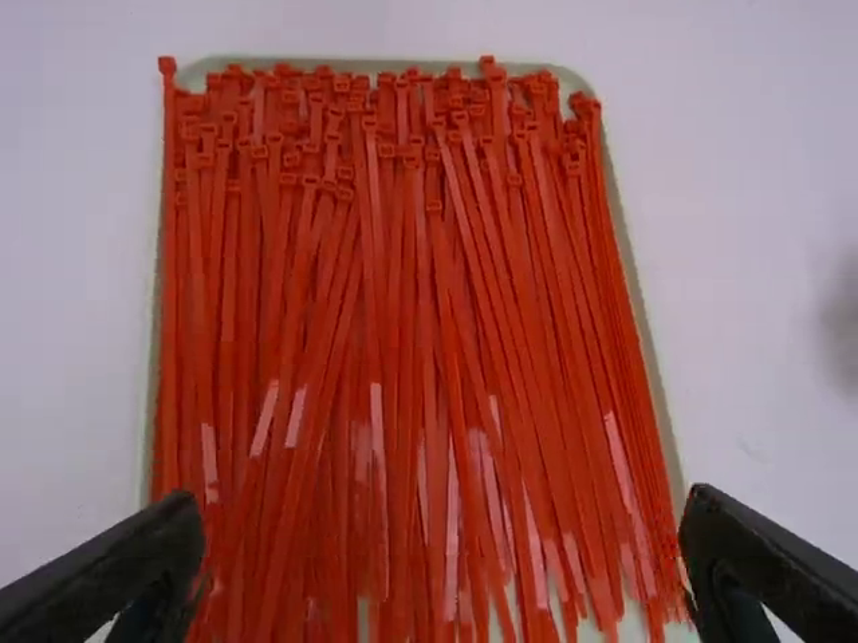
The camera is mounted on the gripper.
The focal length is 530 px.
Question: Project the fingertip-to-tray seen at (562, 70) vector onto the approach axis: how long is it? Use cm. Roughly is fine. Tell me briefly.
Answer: 31 cm along the approach axis.

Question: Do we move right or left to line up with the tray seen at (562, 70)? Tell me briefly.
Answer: From what I can see, right.

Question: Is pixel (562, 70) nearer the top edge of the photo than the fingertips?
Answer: Yes.

